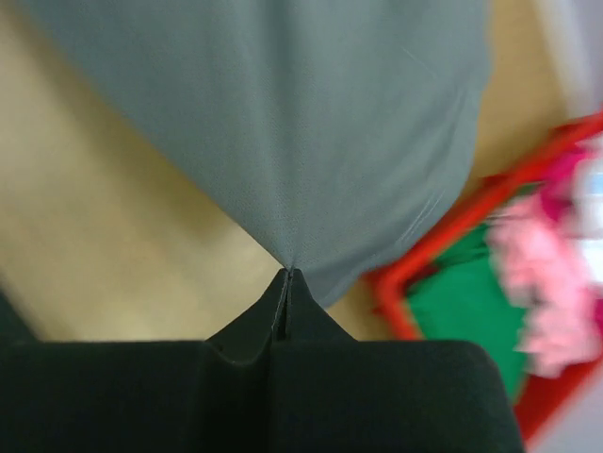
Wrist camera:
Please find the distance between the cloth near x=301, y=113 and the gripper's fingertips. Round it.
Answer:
22 cm.
